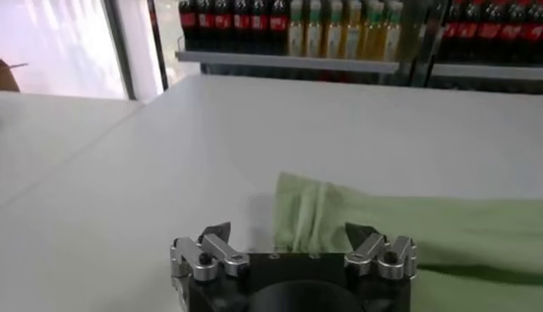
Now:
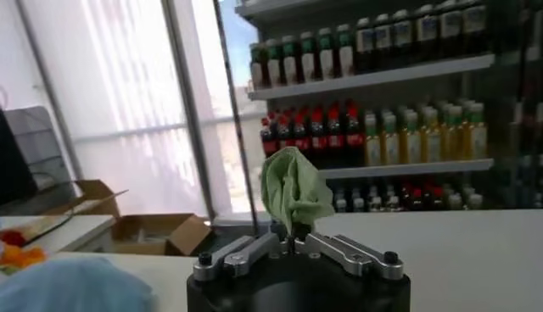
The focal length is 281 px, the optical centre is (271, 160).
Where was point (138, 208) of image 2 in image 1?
[42, 86]
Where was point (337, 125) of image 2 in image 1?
[261, 4]
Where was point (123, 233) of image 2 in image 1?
hidden
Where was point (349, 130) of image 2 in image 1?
[273, 12]
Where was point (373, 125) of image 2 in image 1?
[299, 9]
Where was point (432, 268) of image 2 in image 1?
[290, 115]
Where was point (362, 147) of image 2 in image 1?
[284, 34]
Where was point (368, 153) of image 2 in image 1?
[289, 40]
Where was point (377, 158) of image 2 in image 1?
[297, 47]
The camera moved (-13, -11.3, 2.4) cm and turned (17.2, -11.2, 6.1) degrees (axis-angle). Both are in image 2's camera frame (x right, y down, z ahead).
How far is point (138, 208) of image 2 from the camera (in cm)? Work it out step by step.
Match in image 1: (42, 86)
Lens distortion: small
Corrected for the turn = (42, 86) rotated by (-17.2, 11.2, -6.1) degrees = (124, 194)
Parallax in x = 124 − 138 = -14 px
Pixels from centre = 124 − 271 = -147 px
Depth = (focal length × move right − pixels from centre × move ahead) / parallax = (281 × (-13) − (-147) × 2.4) / (-14) = (-3653 − (-352.8)) / (-14) = -3300.2 / (-14) = 235.7 cm
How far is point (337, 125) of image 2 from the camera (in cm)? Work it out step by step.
Match in image 1: (261, 4)
Lens distortion: small
Corrected for the turn = (261, 4) rotated by (-17.2, 11.2, -6.1) degrees = (304, 99)
Parallax in x = 304 − 337 = -33 px
Pixels from centre = 304 − 271 = 33 px
Depth = (focal length × move right − pixels from centre × move ahead) / parallax = (281 × (-13) − 33 × 2.4) / (-33) = (-3653 − 79.2) / (-33) = -3732.2 / (-33) = 113.1 cm
